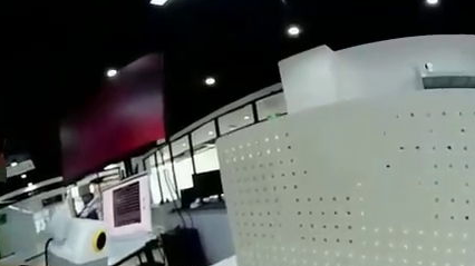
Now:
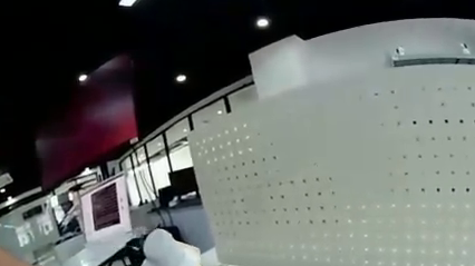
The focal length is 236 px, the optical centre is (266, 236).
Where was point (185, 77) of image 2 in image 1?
[214, 80]
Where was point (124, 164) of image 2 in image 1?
[148, 161]
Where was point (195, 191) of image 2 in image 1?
[217, 195]
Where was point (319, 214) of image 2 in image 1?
[346, 233]
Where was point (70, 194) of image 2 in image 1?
[91, 186]
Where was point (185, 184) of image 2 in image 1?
[208, 186]
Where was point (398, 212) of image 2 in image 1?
[426, 238]
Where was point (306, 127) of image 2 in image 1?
[339, 144]
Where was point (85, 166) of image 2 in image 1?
[108, 161]
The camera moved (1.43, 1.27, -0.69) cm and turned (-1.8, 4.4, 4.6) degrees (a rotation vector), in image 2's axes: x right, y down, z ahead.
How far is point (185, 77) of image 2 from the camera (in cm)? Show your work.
Same point in image 1: (214, 80)
Lens distortion: too large to triangulate
Estimated depth ~ 311.4 cm
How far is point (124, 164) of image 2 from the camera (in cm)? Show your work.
Same point in image 1: (148, 161)
Lens distortion: too large to triangulate
Estimated depth ~ 568.9 cm
